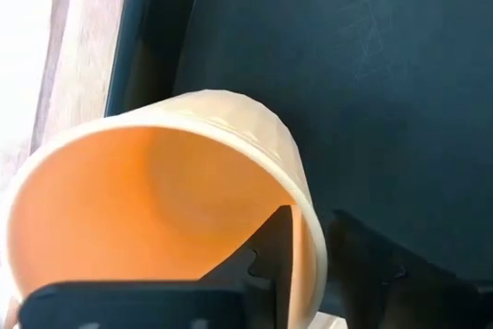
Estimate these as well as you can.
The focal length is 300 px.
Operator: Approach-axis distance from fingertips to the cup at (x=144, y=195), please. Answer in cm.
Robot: 3.1 cm
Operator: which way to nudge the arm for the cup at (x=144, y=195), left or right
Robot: Left
